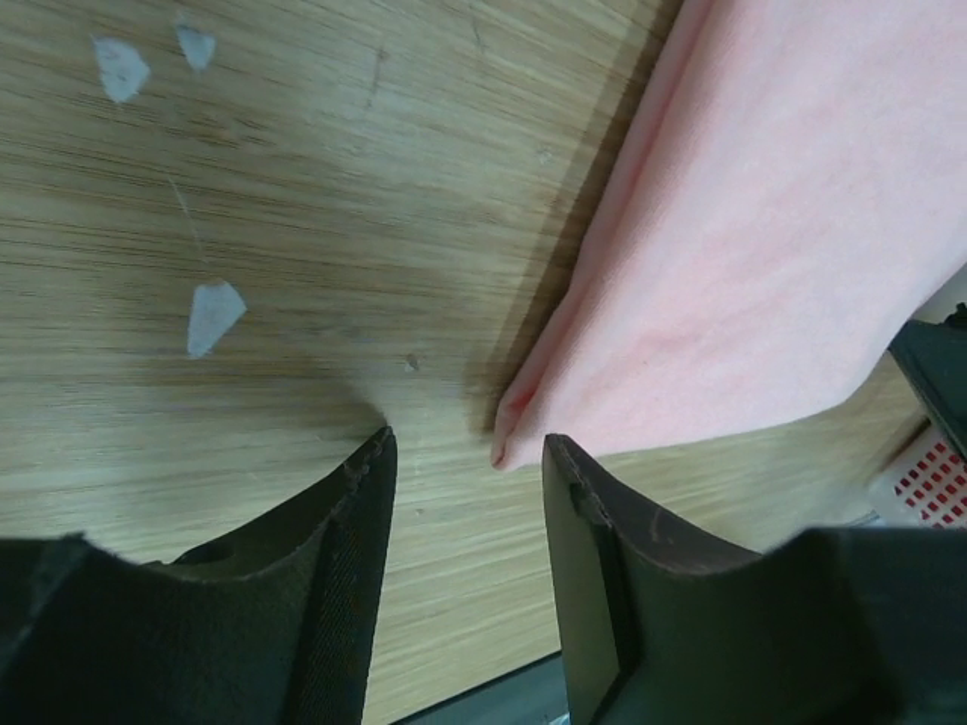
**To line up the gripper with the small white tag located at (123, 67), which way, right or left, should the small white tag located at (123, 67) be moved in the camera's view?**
right

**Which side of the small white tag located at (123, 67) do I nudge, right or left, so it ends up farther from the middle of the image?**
right

